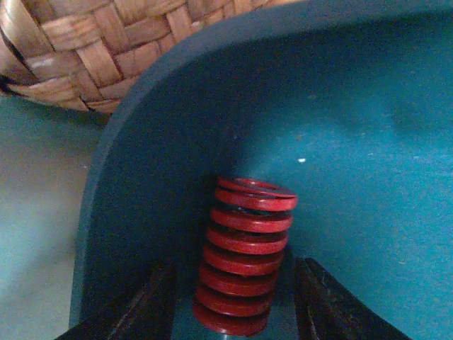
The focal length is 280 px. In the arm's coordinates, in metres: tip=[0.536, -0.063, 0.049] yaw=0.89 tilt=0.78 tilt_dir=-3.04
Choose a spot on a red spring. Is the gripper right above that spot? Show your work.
Red spring: pixel (248, 235)
Where the gripper would land: (233, 270)
Offset right in the image ≈ 0.006 m
Offset up in the image ≈ 0.012 m
Image right, in the arm's axes = (cos(yaw), sin(yaw)) = (cos(0.89), sin(0.89)) = (0.629, 0.777)
Image up, in the arm's axes = (-sin(yaw), cos(yaw)) = (-0.777, 0.629)
Move = offset right × image right + offset up × image up = 0.006 × (0.629, 0.777) + 0.012 × (-0.777, 0.629) = (-0.006, 0.012) m
Goal = tip + move = (0.536, -0.063) + (-0.006, 0.012) = (0.530, -0.051) m
Distance to move = √((-0.006)² + 0.012²) = 0.013 m
Lined up (within 0.02 m)? 0.013 < 0.02, so yes
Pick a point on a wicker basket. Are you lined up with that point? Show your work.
Wicker basket: pixel (73, 53)
Where the gripper would land: (233, 270)
Offset right in the image ≈ -0.015 m
Offset up in the image ≈ 0.063 m
Image right, in the arm's axes = (cos(yaw), sin(yaw)) = (cos(0.89), sin(0.89)) = (0.629, 0.777)
Image up, in the arm's axes = (-sin(yaw), cos(yaw)) = (-0.777, 0.629)
Move = offset right × image right + offset up × image up = -0.015 × (0.629, 0.777) + 0.063 × (-0.777, 0.629) = (-0.058, 0.028) m
Goal = tip + move = (0.536, -0.063) + (-0.058, 0.028) = (0.478, -0.035) m
Distance to move = √((-0.058)² + 0.028²) = 0.064 m
Lined up (within 0.02 m)? 0.064 ≥ 0.02, so no
